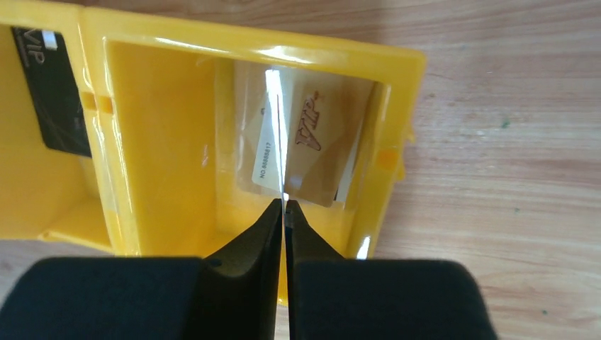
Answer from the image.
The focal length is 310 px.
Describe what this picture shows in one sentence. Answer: A dark two-fingered gripper is positioned over a yellow bin holding gold-toned and whitish cards, next to another yellow bin with a black VIP card, all on a wood-grain surface.
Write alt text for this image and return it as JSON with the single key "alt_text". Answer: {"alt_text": "Overhead view of a black gripper above a yellow bin with cards inside, on a wood-grain surface"}
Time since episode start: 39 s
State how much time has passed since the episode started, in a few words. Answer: 39 s
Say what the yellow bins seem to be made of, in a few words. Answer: Glossy plastic
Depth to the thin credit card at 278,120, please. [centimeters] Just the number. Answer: 18.0
